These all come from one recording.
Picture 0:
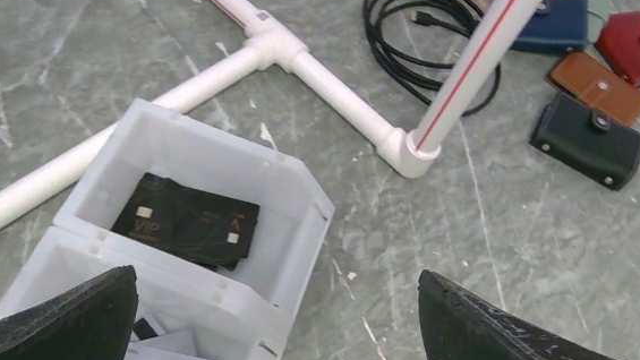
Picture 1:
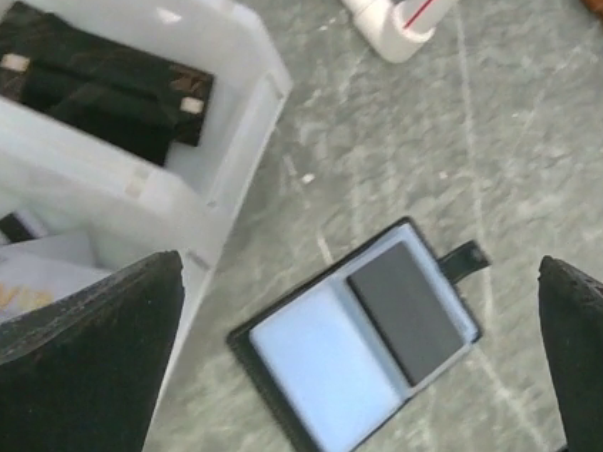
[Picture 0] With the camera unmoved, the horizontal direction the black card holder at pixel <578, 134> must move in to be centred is left.
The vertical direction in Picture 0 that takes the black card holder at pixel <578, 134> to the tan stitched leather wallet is up.
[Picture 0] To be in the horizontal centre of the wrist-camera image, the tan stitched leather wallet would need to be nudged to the left.
